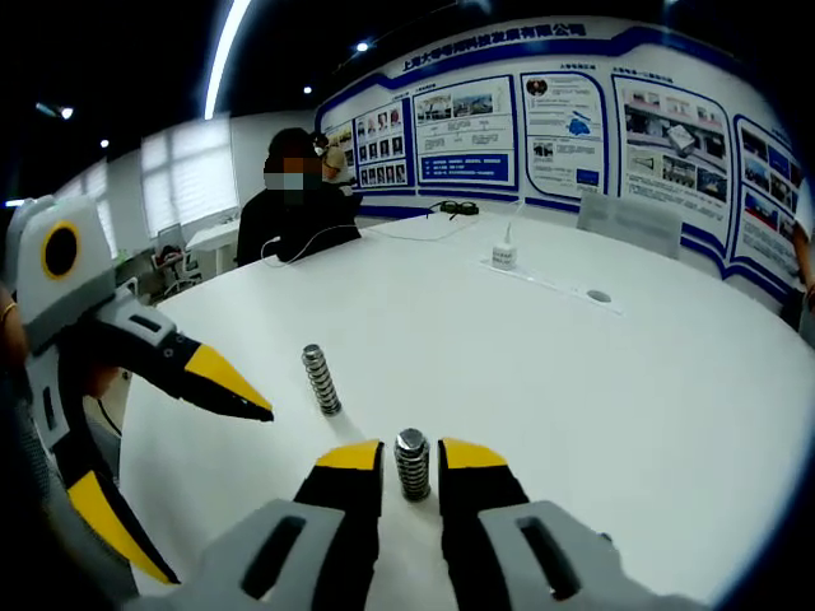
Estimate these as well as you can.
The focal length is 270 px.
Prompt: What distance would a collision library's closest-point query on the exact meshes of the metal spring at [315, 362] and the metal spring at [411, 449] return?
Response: 3 in.

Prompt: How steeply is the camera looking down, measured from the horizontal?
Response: 27 deg.

